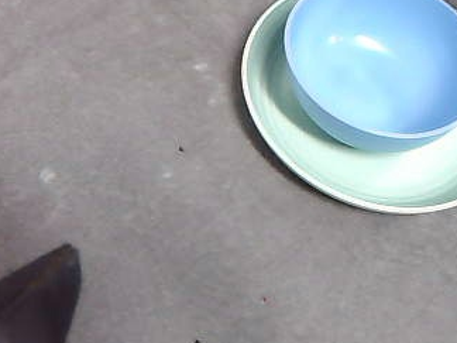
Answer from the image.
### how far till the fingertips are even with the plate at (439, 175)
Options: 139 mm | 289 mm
289 mm

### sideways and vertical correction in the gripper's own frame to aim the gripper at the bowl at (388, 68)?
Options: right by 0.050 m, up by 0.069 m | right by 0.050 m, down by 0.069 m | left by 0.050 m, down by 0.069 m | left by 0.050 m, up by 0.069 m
right by 0.050 m, down by 0.069 m

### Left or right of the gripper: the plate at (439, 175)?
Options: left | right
right

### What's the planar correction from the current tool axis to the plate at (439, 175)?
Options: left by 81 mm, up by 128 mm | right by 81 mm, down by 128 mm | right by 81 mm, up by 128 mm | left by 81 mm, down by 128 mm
right by 81 mm, down by 128 mm

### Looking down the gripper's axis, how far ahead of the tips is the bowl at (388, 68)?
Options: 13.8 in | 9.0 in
13.8 in

